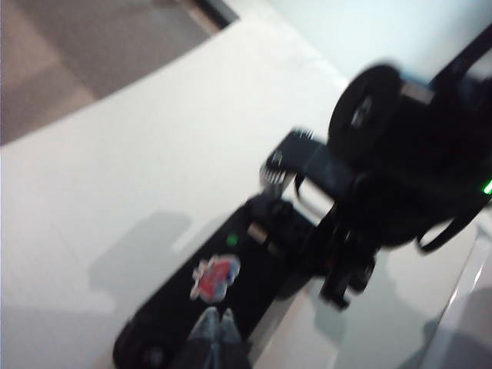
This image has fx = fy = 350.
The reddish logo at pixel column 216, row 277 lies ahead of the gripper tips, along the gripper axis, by 16.5 centimeters.
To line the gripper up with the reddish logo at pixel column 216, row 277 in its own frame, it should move 2.4 centimeters left and 14.1 centimeters down.
